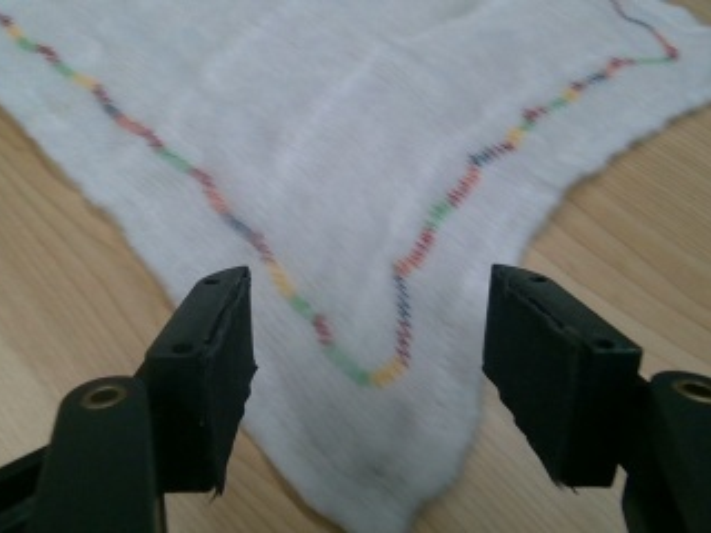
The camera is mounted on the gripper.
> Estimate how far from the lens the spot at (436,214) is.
165 millimetres
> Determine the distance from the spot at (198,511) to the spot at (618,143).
193 millimetres
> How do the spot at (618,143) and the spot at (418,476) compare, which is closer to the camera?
the spot at (418,476)
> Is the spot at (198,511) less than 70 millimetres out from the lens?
no
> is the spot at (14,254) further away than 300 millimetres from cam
no
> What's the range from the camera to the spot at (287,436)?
125 millimetres
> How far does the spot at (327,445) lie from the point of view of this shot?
125 millimetres
